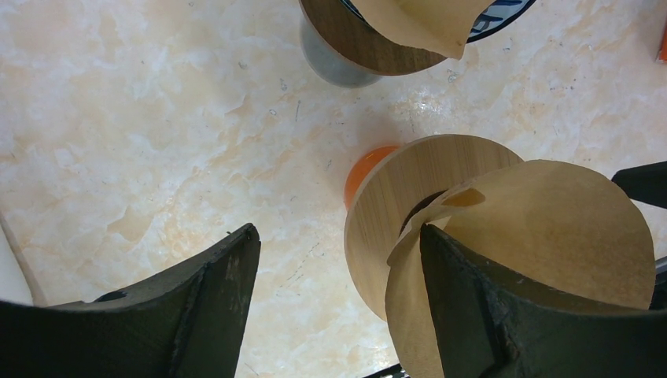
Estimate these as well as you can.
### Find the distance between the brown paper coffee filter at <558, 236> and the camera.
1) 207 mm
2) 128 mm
2) 128 mm

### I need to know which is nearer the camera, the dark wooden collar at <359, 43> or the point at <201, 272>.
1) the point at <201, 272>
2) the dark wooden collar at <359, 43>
1) the point at <201, 272>

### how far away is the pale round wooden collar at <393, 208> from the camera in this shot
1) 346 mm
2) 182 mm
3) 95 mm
2) 182 mm

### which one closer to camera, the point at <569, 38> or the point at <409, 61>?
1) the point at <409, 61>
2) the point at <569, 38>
1) the point at <409, 61>

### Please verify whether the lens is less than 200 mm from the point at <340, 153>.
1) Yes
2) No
2) No

